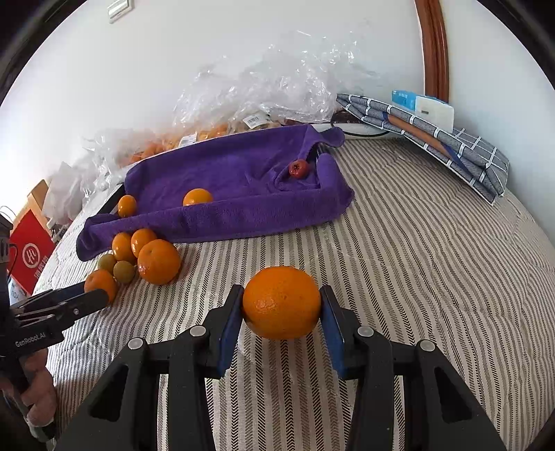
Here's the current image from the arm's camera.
the spot at pixel column 301, row 239 or the spot at pixel column 370, row 284 farther away: The spot at pixel column 301, row 239.
the spot at pixel column 305, row 150 depth: 0.26 meters.
closest between the spot at pixel column 104, row 192 and the spot at pixel column 321, row 181: The spot at pixel column 321, row 181.
the spot at pixel column 220, row 321 depth: 0.08 meters.
the spot at pixel column 104, row 192–the spot at pixel column 370, row 284 distance: 0.52 meters.
the spot at pixel column 305, row 150 to the spot at pixel column 301, row 239 dist: 0.13 meters.
range to the spot at pixel column 130, row 331: 0.13 meters.
